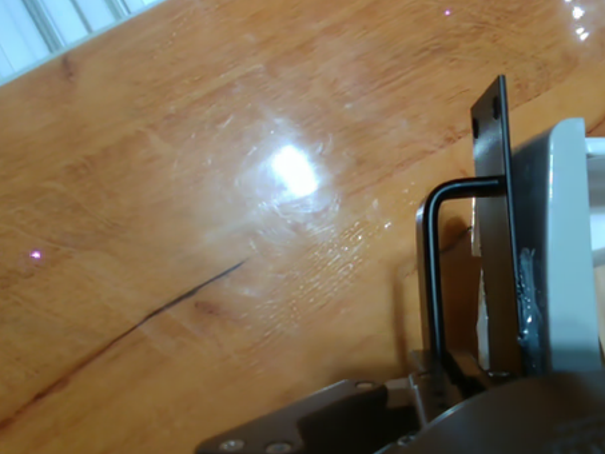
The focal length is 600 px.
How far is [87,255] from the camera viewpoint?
1.232 ft

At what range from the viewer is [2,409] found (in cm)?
36.9

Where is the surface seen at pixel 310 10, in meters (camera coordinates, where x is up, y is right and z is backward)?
(0.138, 0.005, -0.384)

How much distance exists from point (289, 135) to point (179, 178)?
7.3 centimetres

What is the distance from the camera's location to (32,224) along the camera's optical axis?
0.38 metres

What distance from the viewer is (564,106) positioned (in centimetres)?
37.7

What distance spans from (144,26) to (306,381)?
24.2cm

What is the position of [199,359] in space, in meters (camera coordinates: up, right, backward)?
(-0.080, -0.062, -0.370)

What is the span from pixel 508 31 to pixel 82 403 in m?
0.35

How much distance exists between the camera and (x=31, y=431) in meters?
0.37

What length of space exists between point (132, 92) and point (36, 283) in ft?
0.42

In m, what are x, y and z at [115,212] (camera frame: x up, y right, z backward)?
(0.009, -0.114, -0.377)

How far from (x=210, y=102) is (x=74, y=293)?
143mm

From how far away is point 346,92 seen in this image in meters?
0.38

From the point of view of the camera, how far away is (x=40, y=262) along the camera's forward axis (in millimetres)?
375

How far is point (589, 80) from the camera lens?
14.87 inches

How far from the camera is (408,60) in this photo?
0.38 m

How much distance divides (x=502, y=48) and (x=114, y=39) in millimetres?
245
